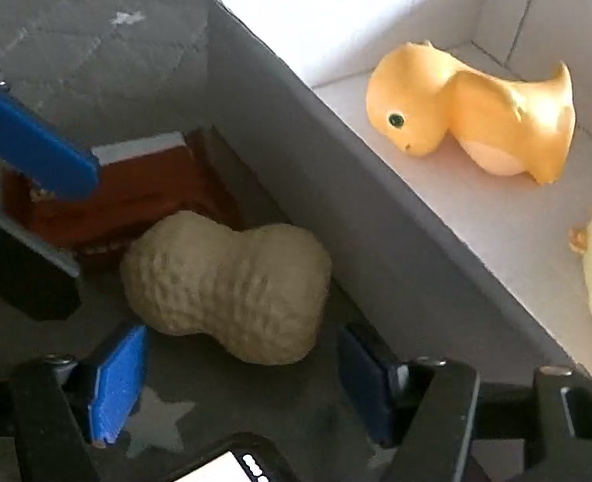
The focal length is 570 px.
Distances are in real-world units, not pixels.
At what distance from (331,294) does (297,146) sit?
5.5 cm

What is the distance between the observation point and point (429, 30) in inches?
12.11

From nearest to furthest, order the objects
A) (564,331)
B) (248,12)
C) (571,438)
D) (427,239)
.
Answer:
(571,438) < (427,239) < (564,331) < (248,12)

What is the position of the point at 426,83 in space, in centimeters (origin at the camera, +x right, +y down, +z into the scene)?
(5.6, -6.5, 23.1)

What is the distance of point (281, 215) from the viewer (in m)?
0.235

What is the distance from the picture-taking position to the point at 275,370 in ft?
0.632

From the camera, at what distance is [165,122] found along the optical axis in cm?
26.9

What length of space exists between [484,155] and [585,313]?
0.263ft

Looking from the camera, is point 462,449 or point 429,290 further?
point 429,290

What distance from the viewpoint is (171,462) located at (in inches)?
6.66

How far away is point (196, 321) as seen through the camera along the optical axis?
17.5 cm

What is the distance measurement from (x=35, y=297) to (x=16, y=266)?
0.035 feet

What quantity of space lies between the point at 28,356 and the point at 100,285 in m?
0.039

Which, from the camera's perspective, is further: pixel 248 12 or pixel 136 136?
pixel 136 136

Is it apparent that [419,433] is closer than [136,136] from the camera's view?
Yes

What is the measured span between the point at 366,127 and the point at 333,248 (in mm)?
91

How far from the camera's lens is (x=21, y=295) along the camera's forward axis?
0.130 m

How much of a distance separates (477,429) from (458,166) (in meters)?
0.189

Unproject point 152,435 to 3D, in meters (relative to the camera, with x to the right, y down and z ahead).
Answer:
(-0.045, 0.064, 0.175)

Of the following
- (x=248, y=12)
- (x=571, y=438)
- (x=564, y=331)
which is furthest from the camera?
(x=248, y=12)

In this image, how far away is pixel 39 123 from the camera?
171 mm

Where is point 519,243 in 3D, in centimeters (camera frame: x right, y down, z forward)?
(9.7, 0.3, 23.6)

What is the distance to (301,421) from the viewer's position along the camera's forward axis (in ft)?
0.598
